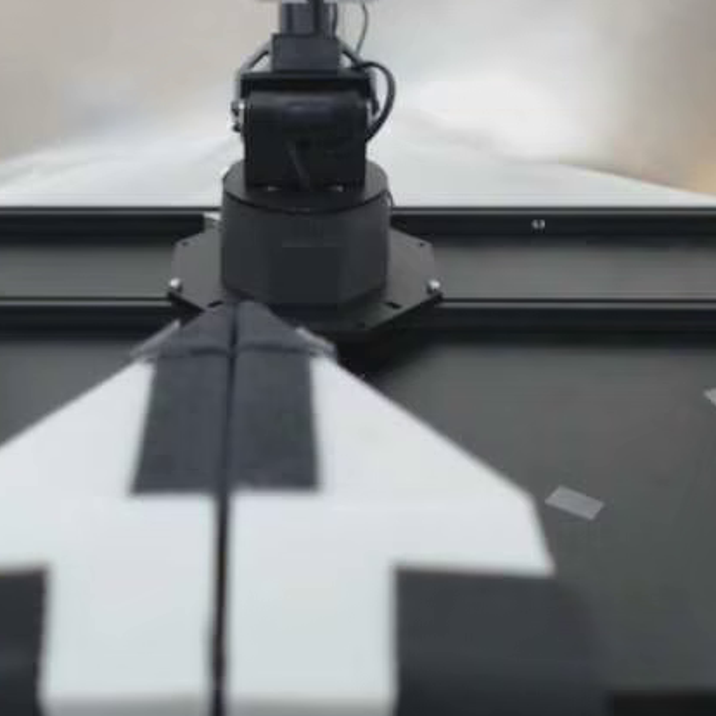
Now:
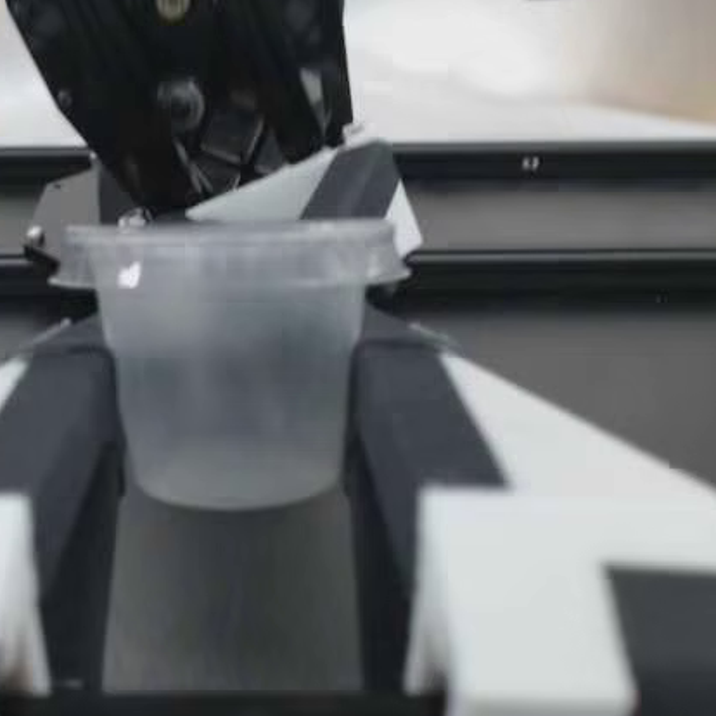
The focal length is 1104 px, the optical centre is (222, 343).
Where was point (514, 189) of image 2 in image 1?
[524, 246]
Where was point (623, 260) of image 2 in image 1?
[595, 309]
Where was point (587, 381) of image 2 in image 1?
[556, 398]
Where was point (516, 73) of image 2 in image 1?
[536, 140]
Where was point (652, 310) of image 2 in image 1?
[612, 347]
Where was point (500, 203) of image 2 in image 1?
[512, 258]
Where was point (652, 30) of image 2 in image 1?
[647, 109]
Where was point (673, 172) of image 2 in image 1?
[650, 232]
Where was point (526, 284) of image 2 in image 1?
[523, 325]
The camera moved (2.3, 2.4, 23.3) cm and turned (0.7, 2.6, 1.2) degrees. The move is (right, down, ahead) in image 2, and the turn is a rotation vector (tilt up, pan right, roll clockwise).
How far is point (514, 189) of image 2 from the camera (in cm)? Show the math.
Match in image 1: (524, 246)
Lens distortion: small
With the camera's turn undone = (524, 246) rotated by (-0.7, -2.6, -1.2) degrees = (469, 255)
Shift in y = 255 - 189 = 66 px
Pixels from centre = 255 - 343 = -88 px
Depth = (focal length · move down - pixels from centre · move ahead) / shift = (1104 · 2.4 - (-88) · 23.3) / 66 = (2649.6 - (-2050.4)) / 66 = 4700 / 66 = 71.2 cm
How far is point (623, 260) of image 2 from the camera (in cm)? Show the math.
Match in image 1: (595, 309)
Lens distortion: small
With the camera's turn undone = (595, 309) rotated by (-0.7, -2.6, -1.2) degrees = (539, 316)
Shift in x = 539 - 623 = -84 px
Pixels from centre = 539 - 222 = 317 px
Depth = (focal length · move right - pixels from centre · move ahead) / shift = (1104 · 2.3 - 317 · 23.3) / (-84) = (2539.2 - 7386.1) / (-84) = -4846.9 / (-84) = 57.7 cm
